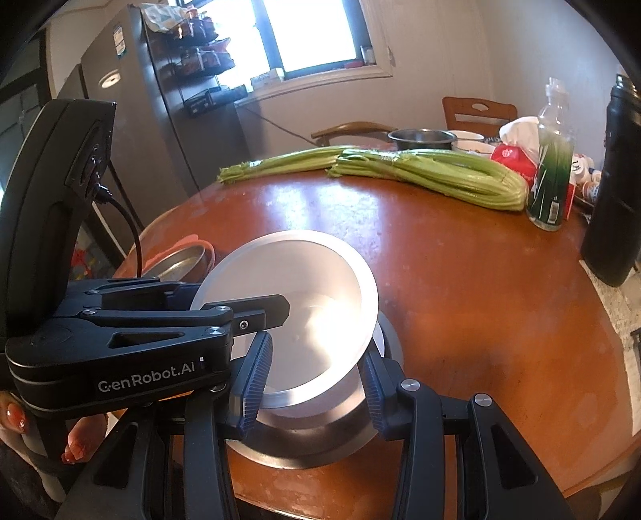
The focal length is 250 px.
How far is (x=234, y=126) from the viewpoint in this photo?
120.2 centimetres

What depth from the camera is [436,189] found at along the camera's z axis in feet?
1.209

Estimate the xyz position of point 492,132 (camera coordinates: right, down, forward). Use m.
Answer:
(0.861, -0.691, 0.827)

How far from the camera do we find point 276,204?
46.8 cm

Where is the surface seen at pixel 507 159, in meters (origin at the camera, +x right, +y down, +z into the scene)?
(0.340, -0.202, 0.306)

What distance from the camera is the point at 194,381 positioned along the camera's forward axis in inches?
2.64

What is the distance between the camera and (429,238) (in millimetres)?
294

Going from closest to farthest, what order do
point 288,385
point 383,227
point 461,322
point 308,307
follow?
point 288,385 → point 308,307 → point 461,322 → point 383,227

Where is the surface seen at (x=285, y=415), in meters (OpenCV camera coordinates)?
(-0.018, 0.083, 0.126)

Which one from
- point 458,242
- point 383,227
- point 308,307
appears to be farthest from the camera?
point 383,227

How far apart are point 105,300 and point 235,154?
4.551 ft

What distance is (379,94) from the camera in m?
1.044

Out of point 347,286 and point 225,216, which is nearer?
point 347,286

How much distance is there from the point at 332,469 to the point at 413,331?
13.5 centimetres

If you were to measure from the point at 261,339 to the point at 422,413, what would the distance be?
7.6 centimetres

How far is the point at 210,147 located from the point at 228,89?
0.314m

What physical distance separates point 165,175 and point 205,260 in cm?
87.7

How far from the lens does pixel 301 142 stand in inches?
52.31

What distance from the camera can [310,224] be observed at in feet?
1.238

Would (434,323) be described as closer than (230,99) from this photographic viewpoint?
Yes

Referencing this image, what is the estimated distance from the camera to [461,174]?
1.048ft

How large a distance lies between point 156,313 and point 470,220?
37.7cm
